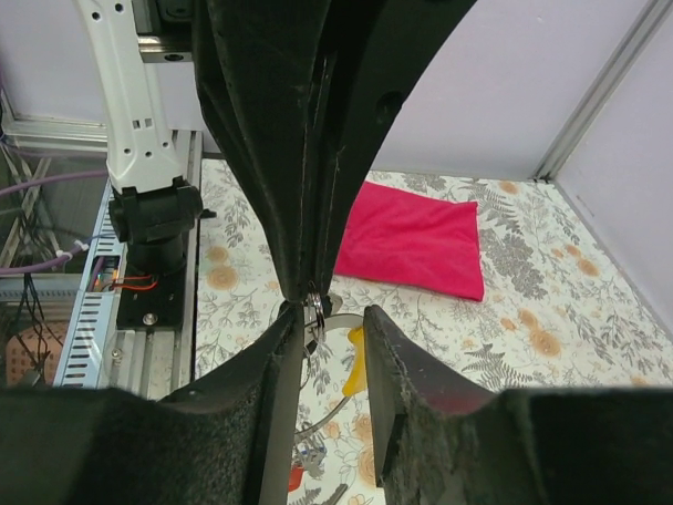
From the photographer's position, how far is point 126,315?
484mm

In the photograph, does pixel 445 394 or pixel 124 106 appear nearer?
pixel 445 394

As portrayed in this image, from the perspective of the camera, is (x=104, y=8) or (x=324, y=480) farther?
(x=324, y=480)

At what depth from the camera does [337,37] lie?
93mm

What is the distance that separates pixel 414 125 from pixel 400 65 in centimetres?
76.4

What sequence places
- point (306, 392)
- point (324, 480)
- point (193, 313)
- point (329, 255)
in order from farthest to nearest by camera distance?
point (193, 313), point (306, 392), point (324, 480), point (329, 255)

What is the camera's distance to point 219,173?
0.697m

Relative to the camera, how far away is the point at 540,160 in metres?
0.942

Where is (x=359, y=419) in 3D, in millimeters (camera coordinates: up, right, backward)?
(-182, 25, -468)

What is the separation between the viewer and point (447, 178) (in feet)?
2.716

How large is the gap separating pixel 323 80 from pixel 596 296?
0.737m

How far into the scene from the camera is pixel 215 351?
0.486 m

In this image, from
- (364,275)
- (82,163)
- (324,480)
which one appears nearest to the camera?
(324,480)

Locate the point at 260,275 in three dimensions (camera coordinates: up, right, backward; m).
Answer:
(-0.030, -0.100, -0.575)

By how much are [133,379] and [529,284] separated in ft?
1.874

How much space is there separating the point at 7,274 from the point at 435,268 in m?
0.547

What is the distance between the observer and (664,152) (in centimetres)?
71.2

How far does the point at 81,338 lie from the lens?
46.2 centimetres

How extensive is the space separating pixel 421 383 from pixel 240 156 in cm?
10.0

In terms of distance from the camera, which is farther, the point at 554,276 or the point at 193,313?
the point at 554,276

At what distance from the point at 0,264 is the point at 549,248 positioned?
2.654 ft

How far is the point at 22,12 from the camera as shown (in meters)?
0.585

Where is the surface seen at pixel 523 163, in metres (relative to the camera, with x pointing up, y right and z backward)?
(0.194, 0.406, -0.941)
